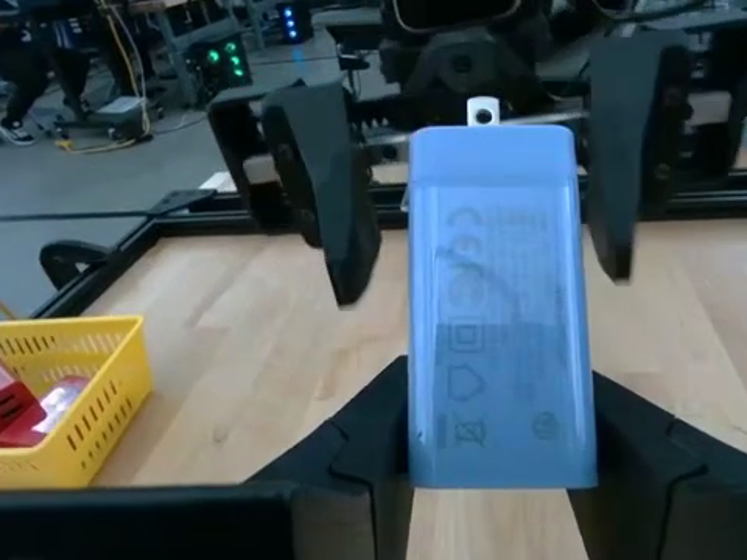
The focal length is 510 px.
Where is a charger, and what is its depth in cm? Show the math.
Position in the image: (492, 296)
Endpoints: (502, 125), (502, 487)
Apparent size = 487 - 125 = 362 px
Real size ≈ 5.1 cm
Depth = focal length · real size / apparent size = 510 · 5.1 / 362 = 7.2 cm
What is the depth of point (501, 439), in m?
0.068
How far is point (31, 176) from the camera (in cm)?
330.5
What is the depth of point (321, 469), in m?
0.061
